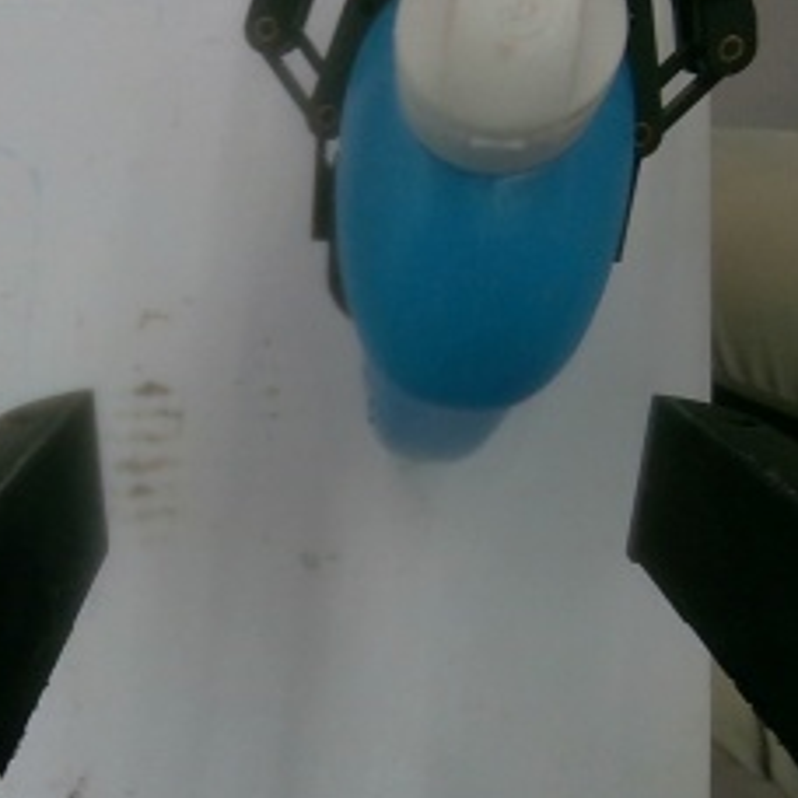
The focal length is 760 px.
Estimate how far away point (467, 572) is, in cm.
31.4
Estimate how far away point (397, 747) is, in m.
0.309
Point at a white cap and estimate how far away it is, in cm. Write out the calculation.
Pixel: (509, 54)
Edge pixels: (400, 84), (607, 84)
Apparent span = 607 − 400 = 207 px
Real span ≈ 3.0 cm
Depth = focal length × real span ÷ apparent span = 760 × 3.0 ÷ 207 = 11.0 cm
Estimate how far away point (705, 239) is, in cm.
31.8
